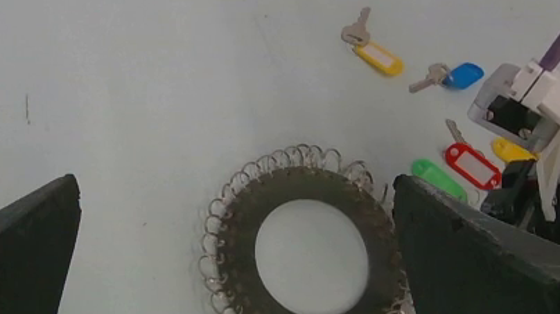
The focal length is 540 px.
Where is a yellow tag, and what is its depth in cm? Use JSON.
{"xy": [372, 53], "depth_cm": 48.2}
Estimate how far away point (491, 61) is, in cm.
52.0
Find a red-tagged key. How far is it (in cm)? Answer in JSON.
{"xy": [462, 157], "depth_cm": 44.4}
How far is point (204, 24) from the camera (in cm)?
46.5
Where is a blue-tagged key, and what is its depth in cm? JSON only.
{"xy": [465, 75], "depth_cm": 49.0}
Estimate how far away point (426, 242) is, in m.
0.126
